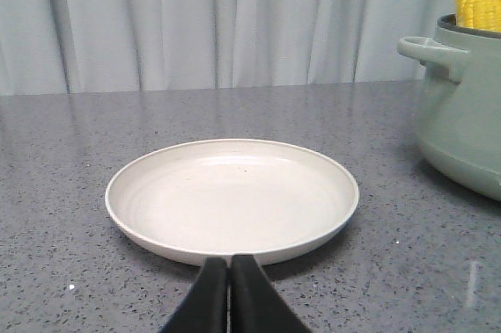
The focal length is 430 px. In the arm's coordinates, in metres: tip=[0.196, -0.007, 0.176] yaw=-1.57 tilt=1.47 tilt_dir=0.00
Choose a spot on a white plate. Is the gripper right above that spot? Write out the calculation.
White plate: pixel (270, 200)
Where the gripper would land: below the picture
Gap right in the picture ≈ 0.037 m
Gap up in the picture ≈ 0.219 m
Picture right, in the arm's axes = (cos(yaw), sin(yaw)) = (cos(-1.57), sin(-1.57)) = (0.001, -1.000)
Picture up, in the arm's axes = (-sin(yaw), cos(yaw)) = (1.000, 0.001)
Move = gap right × picture right + gap up × picture up = 0.037 × (0.001, -1.000) + 0.219 × (1.000, 0.001) = (0.219, -0.037) m
Target = tip + move = (0.196, -0.007) + (0.219, -0.037) = (0.415, -0.044) m
Distance to move = √(0.219² + (-0.037)²) = 0.222 m
Lined up (within 0.02 m)? 0.222 ≥ 0.02, so no
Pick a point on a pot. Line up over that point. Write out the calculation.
Pot: pixel (468, 104)
Where the gripper would land: below the picture
Gap right in the picture ≈ 0.188 m
Gap up in the picture ≈ 0.227 m
Picture right, in the arm's axes = (cos(yaw), sin(yaw)) = (cos(-1.57), sin(-1.57)) = (0.001, -1.000)
Picture up, in the arm's axes = (-sin(yaw), cos(yaw)) = (1.000, 0.001)
Move = gap right × picture right + gap up × picture up = 0.188 × (0.001, -1.000) + 0.227 × (1.000, 0.001) = (0.227, -0.188) m
Target = tip + move = (0.196, -0.007) + (0.227, -0.188) = (0.423, -0.195) m
Distance to move = √(0.227² + (-0.188)²) = 0.295 m
Lined up already (within 0.02 m)? 0.295 ≥ 0.02, so no
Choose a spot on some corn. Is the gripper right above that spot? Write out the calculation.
Corn: pixel (486, 5)
Where the gripper would land: below the picture
Gap right in the picture ≈ 0.227 m
Gap up in the picture ≈ 0.299 m
Picture right, in the arm's axes = (cos(yaw), sin(yaw)) = (cos(-1.57), sin(-1.57)) = (0.001, -1.000)
Picture up, in the arm's axes = (-sin(yaw), cos(yaw)) = (1.000, 0.001)
Move = gap right × picture right + gap up × picture up = 0.227 × (0.001, -1.000) + 0.299 × (1.000, 0.001) = (0.299, -0.227) m
Target = tip + move = (0.196, -0.007) + (0.299, -0.227) = (0.495, -0.234) m
Distance to move = √(0.299² + (-0.227)²) = 0.375 m
Lined up (within 0.02 m)? 0.375 ≥ 0.02, so no
